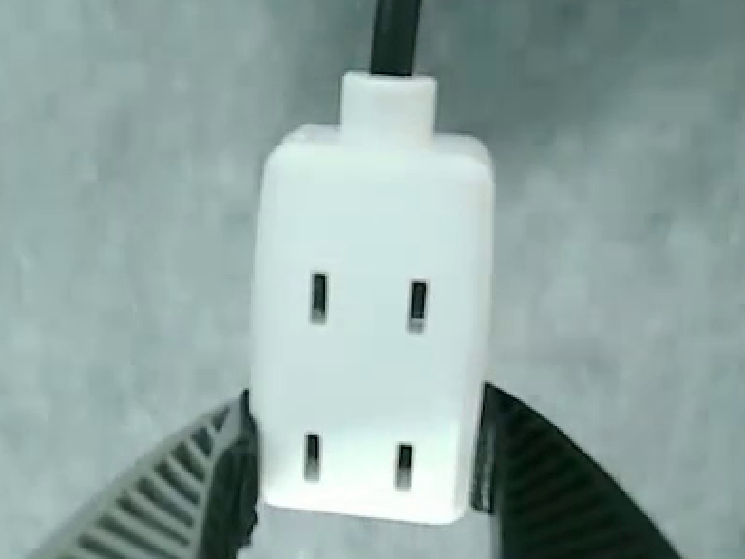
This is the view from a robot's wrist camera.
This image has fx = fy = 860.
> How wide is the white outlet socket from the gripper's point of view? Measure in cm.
3.1 cm.
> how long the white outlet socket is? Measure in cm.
5.9 cm.
